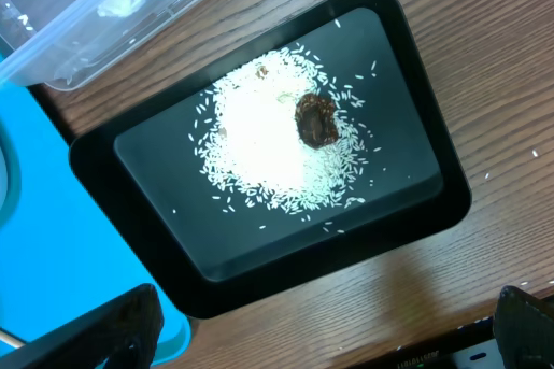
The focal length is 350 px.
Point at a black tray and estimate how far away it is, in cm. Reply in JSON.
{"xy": [219, 264], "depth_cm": 34.2}
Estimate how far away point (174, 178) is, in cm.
31.1
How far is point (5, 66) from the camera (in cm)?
18.2
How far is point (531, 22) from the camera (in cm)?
25.6
